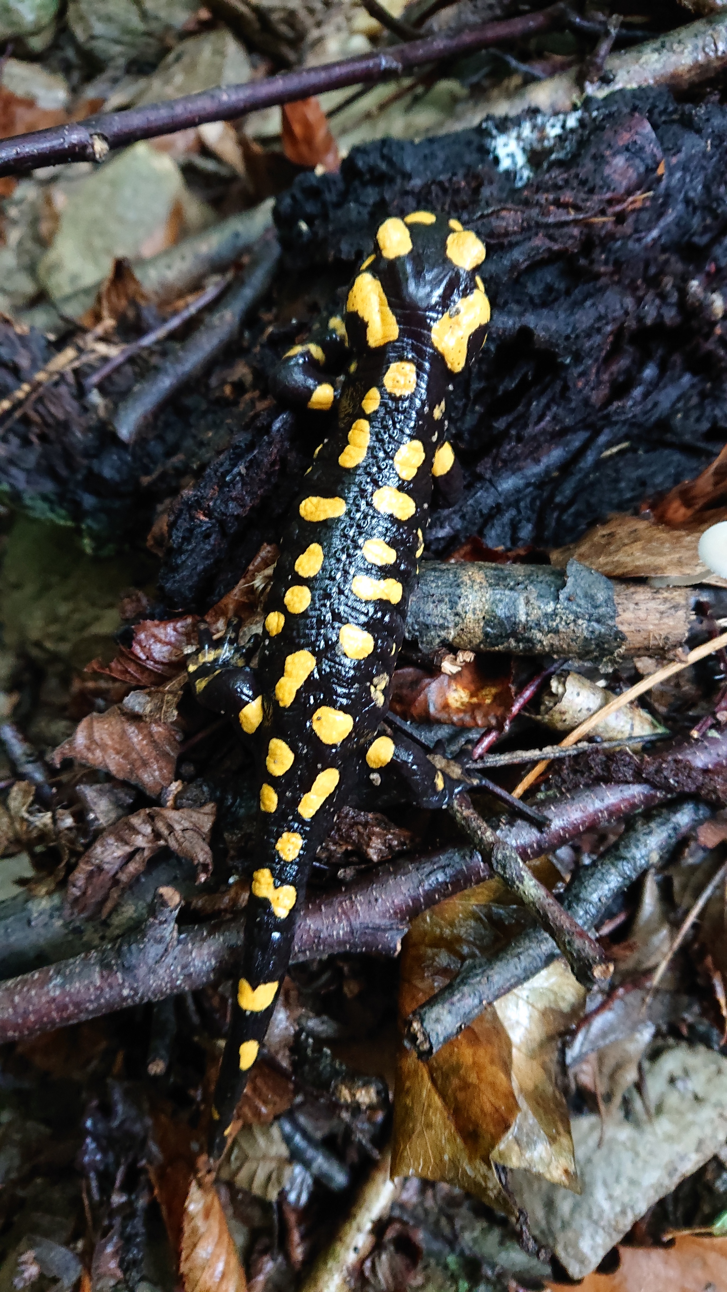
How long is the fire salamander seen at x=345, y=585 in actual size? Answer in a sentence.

I'd guess 7.4in.

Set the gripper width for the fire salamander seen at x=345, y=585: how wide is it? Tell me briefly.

Approximately 1.0in.

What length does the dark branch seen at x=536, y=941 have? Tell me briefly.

2.6in, roughly.

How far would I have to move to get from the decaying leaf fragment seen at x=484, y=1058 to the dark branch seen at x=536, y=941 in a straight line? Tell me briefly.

Roughly 0.8in.

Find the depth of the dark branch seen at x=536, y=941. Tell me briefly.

Estimated at 5.6in.

